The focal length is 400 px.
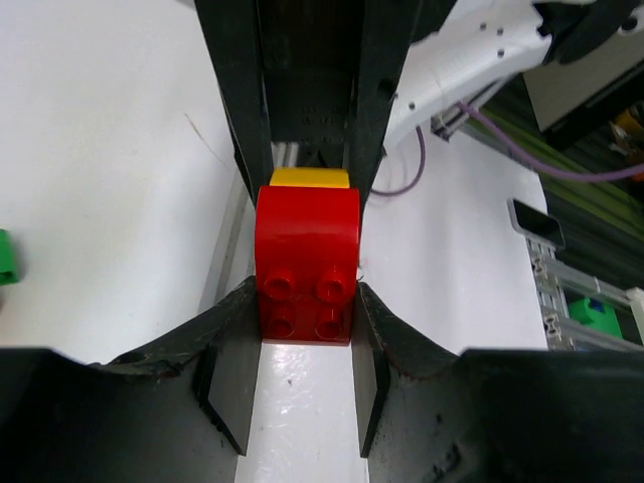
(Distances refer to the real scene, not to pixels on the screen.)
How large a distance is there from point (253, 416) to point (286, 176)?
1.057ft

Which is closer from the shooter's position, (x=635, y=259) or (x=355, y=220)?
(x=355, y=220)

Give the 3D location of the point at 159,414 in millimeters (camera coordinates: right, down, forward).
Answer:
(-22, 23, 54)

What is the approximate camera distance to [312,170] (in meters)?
0.14

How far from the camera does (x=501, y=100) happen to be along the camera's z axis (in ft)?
10.58

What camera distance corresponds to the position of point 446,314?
1.931 feet

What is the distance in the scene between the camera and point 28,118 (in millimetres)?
417

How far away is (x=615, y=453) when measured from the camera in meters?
0.03

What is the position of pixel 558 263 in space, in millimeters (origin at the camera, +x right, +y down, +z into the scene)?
(467, 35, 772)

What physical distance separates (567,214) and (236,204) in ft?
10.08

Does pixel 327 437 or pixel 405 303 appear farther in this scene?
pixel 405 303

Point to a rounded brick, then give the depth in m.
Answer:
[307,262], 0.128 m

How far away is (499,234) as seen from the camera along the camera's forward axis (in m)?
0.74

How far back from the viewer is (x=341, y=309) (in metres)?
0.14

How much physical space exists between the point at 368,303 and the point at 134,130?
457mm

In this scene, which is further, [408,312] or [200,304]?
[408,312]

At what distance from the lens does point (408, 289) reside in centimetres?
57.4

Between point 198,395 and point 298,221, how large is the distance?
0.216 ft
